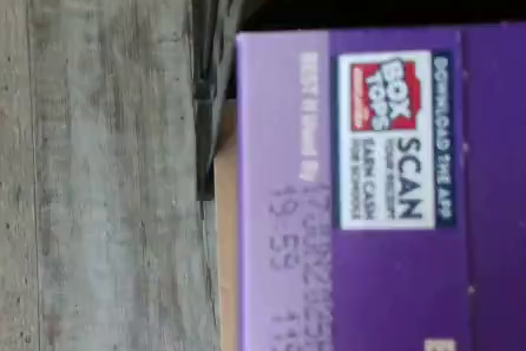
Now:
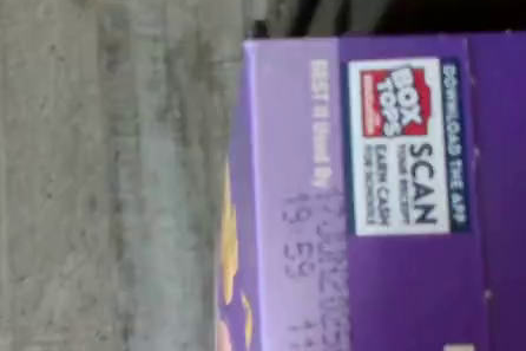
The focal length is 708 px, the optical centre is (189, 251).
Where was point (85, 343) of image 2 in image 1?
[7, 345]
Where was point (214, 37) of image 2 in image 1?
[152, 13]
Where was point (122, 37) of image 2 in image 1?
[52, 13]
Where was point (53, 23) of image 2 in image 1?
out of view
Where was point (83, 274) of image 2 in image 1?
[6, 271]
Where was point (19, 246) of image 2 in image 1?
out of view
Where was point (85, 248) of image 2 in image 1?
[9, 242]
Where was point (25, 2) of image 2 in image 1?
out of view
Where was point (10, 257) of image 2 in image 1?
out of view
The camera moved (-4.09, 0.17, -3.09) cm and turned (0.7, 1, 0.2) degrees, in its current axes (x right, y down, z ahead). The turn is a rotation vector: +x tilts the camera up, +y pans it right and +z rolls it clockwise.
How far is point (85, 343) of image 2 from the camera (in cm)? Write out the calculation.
In image 1: (7, 345)
Lens distortion: small
With the camera's turn undone = (7, 345) rotated by (-0.7, -1, -0.2) degrees = (-6, 355)
Shift in x = -6 - 85 = -91 px
Pixels from centre = -6 - 189 = -195 px
Depth = (focal length * move right - pixels from centre * move ahead) / shift = (708 * (-4.09) - (-195) * (-3.09)) / (-91) = (-2895.72 - 602.55) / (-91) = -3498.27 / (-91) = 38.4 cm
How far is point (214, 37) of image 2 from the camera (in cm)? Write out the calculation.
In image 1: (152, 13)
Lens distortion: small
With the camera's turn undone = (152, 13) rotated by (-0.7, -1, -0.2) degrees = (139, 22)
Shift in x = 139 - 214 = -75 px
Pixels from centre = 139 - 189 = -50 px
Depth = (focal length * move right - pixels from centre * move ahead) / shift = (708 * (-4.09) - (-50) * (-3.09)) / (-75) = (-2895.72 - 154.5) / (-75) = -3050.22 / (-75) = 40.7 cm
